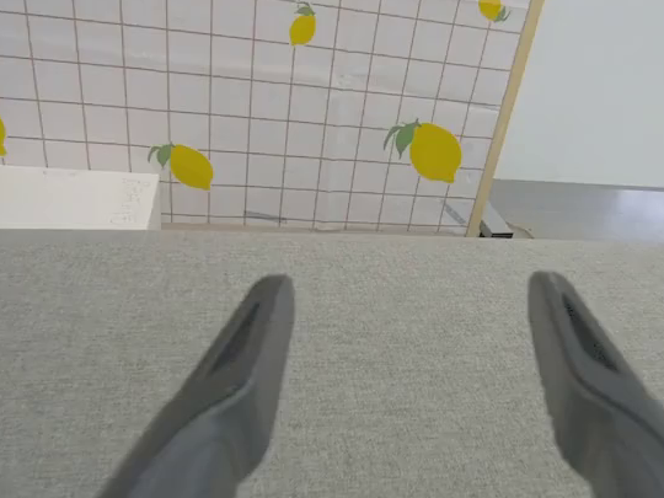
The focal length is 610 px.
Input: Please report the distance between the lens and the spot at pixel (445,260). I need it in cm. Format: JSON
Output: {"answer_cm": 34.1}
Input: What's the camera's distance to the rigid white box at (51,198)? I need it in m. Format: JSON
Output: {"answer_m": 0.758}
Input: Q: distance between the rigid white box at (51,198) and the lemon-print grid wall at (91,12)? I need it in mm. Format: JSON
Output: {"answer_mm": 223}
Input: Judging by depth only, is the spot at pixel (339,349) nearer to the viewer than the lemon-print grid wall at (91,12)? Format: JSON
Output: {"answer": true}
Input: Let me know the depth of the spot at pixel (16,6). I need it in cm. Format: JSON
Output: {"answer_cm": 69.7}
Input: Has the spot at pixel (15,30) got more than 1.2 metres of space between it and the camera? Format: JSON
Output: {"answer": false}
